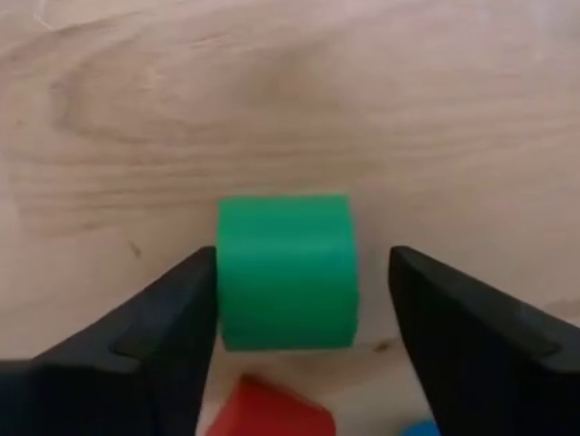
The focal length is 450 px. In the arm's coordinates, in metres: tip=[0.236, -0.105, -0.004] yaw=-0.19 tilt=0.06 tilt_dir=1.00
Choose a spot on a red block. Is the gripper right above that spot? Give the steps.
Red block: at (269, 414)
Going straight down, the gripper lands at: (300, 269)
Error right in the image ≈ -0.008 m
Error up in the image ≈ -0.040 m
Image right, in the arm's axes = (cos(yaw), sin(yaw)) = (cos(-0.19), sin(-0.19)) = (0.982, -0.189)
Image up, in the arm's axes = (-sin(yaw), cos(yaw)) = (0.189, 0.982)
Move = error right · image right + error up · image up = -0.008 · (0.982, -0.189) + (-0.040) · (0.189, 0.982) = (-0.015, -0.038) m
Goal = tip + move = (0.236, -0.105) + (-0.015, -0.038) = (0.221, -0.143) m
Distance to move = √((-0.015)² + (-0.038)²) = 0.041 m
Lined up (within 0.02 m)? 0.041 ≥ 0.02, so no
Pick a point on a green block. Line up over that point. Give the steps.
Green block: at (225, 285)
Going straight down, the gripper lands at: (300, 269)
Error right in the image ≈ -0.018 m
Error up in the image ≈ 0.004 m
Image right, in the arm's axes = (cos(yaw), sin(yaw)) = (cos(-0.19), sin(-0.19)) = (0.982, -0.189)
Image up, in the arm's axes = (-sin(yaw), cos(yaw)) = (0.189, 0.982)
Move = error right · image right + error up · image up = -0.018 · (0.982, -0.189) + 0.004 · (0.189, 0.982) = (-0.017, 0.007) m
Goal = tip + move = (0.236, -0.105) + (-0.017, 0.007) = (0.219, -0.098) m
Distance to move = √((-0.017)² + 0.007²) = 0.018 m
Lined up already (within 0.02 m)? 0.018 < 0.02, so yes
